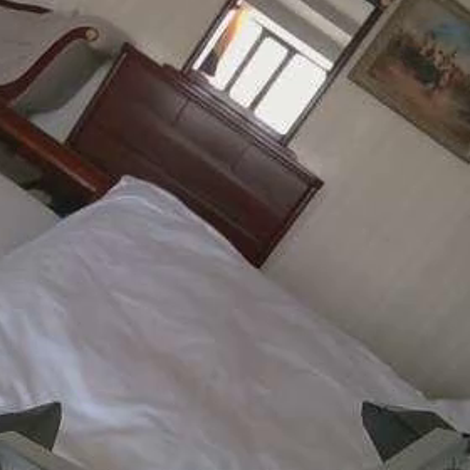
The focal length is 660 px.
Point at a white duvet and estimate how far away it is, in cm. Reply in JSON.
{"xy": [183, 365], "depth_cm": 89.7}
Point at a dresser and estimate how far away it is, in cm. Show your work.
Pixel: (153, 125)
Opposite edges: (97, 93), (295, 216)
Apparent size = √((295 − 97)² + (216 − 93)²) = 233 px
Actual size ≈ 113.1 cm
Distance from the camera = focal length × actual size ÷ apparent size = 660 × 113.1 ÷ 233 = 320.4 cm
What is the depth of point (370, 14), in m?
3.372
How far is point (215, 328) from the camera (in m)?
1.085
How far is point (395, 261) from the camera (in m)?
3.654
